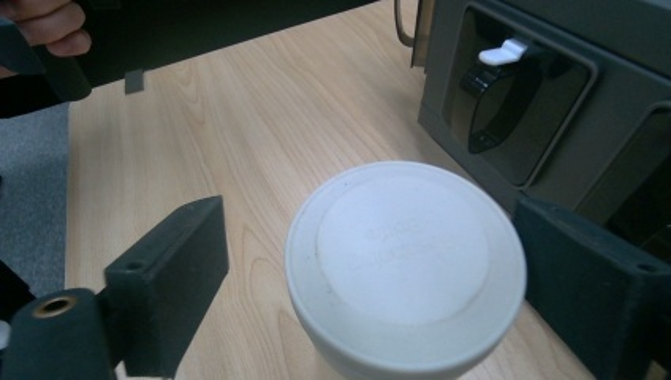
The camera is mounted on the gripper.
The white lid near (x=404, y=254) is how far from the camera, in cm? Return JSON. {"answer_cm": 10.1}
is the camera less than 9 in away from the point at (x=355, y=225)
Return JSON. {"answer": true}
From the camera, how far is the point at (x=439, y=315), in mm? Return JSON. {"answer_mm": 89}
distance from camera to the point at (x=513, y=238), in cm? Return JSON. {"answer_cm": 8.5}
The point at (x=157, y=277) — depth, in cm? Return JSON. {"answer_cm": 6.2}
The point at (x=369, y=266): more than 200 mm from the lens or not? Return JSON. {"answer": false}
